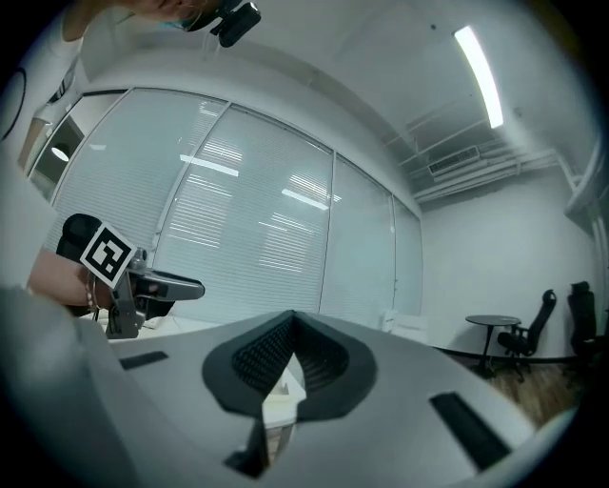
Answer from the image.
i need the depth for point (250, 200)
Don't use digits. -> eighty-five centimetres
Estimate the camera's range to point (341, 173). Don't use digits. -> one hundred twenty-seven centimetres
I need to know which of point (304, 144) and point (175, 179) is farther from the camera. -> point (304, 144)
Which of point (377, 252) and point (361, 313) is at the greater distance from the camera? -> point (377, 252)
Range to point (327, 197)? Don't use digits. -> one hundred fifteen centimetres
